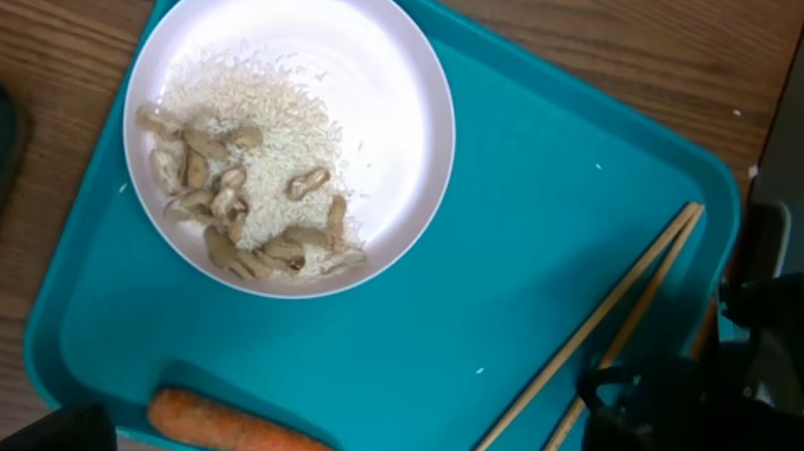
**With columns numbered from the left edge, is the column shift that would bring the carrot to the centre negative or positive?**
positive

**With the camera turning leftward, would whatever is at the centre of the current view leave the shot earlier or later than the carrot?**
earlier

